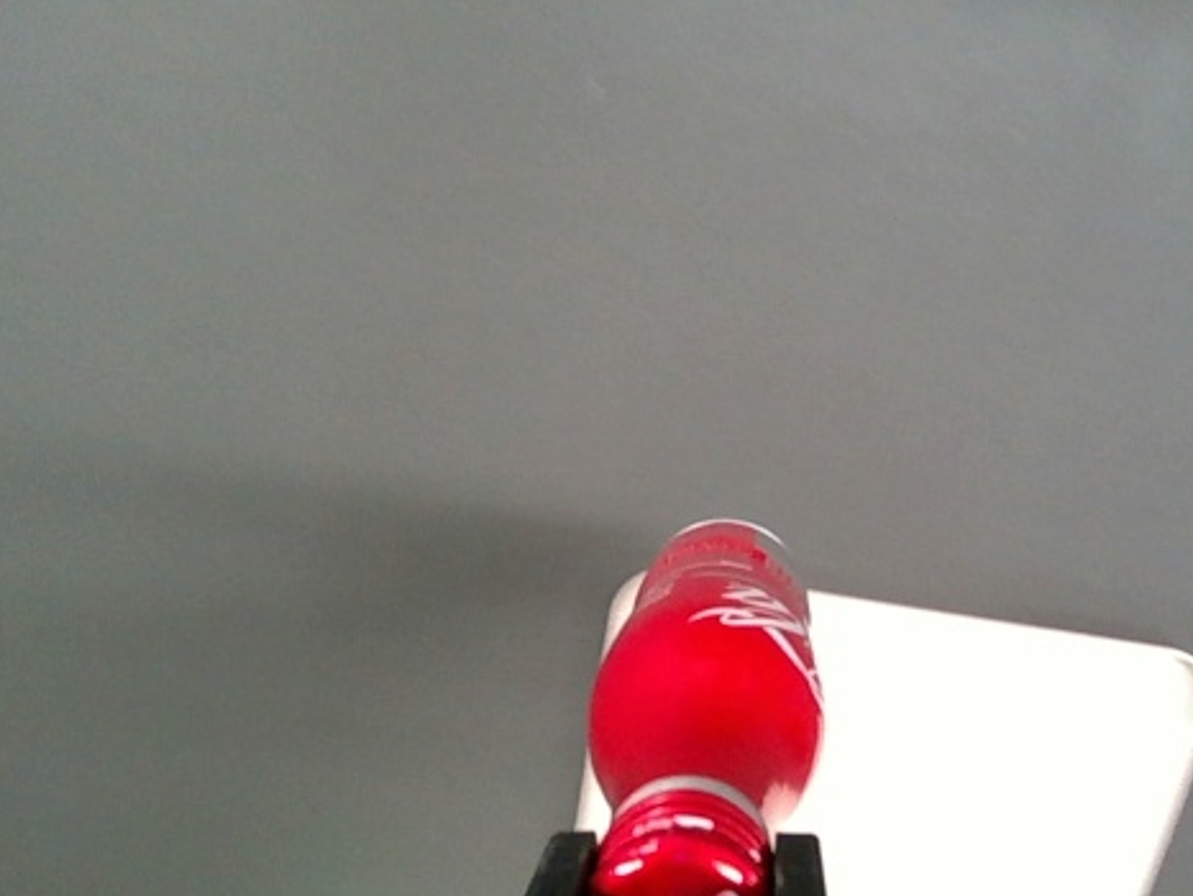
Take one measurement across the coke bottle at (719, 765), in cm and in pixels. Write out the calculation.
Actual size ~ 4.3 cm
Edge pixels: (592, 765), (815, 765)
Size in the image = 815 - 592 = 223 px
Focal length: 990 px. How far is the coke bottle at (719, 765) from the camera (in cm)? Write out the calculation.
Depth = focal length * actual size / size in the image = 990 * 4.3 / 223 = 19.1 cm
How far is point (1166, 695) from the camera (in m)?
0.617
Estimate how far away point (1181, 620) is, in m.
0.604
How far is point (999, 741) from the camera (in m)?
0.619
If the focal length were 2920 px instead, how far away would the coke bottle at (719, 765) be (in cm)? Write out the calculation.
Depth = focal length * actual size / size in the image = 2920 * 4.3 / 223 = 56.3 cm
